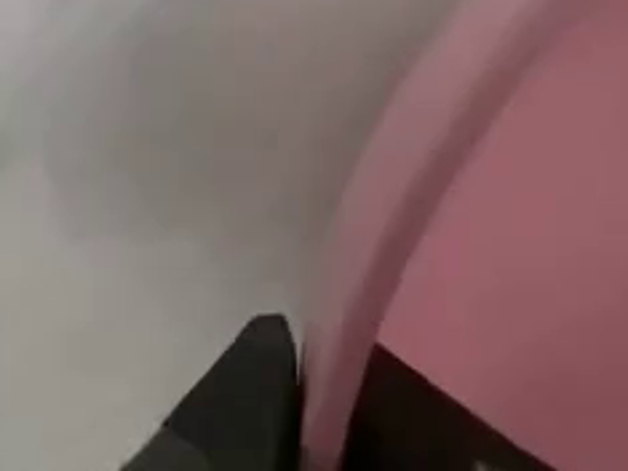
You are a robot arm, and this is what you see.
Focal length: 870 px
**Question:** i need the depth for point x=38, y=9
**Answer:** roughly 0.128m

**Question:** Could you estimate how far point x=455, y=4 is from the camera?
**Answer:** roughly 0.146m

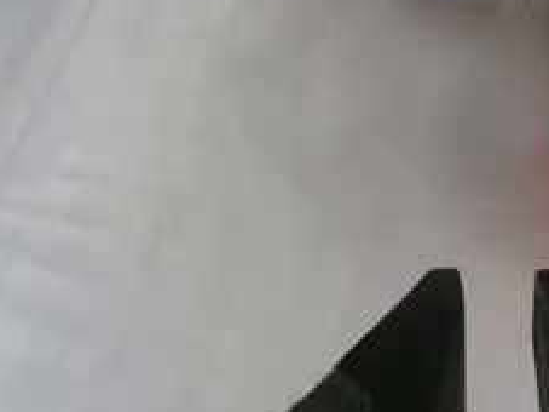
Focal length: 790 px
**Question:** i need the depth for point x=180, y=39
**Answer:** roughly 0.533m

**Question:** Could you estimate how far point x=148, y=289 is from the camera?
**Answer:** roughly 0.446m

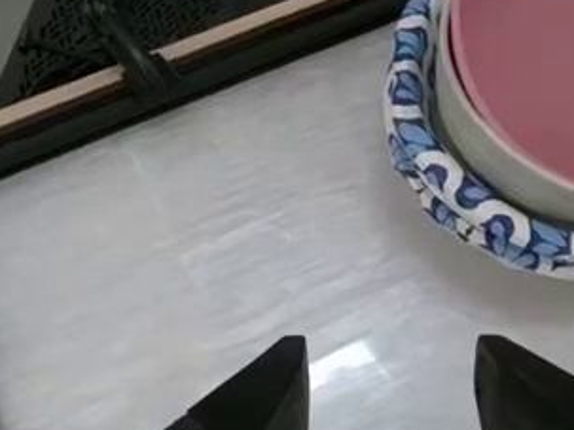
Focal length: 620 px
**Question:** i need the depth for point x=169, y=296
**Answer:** roughly 0.324m

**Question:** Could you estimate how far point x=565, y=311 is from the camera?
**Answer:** roughly 0.314m

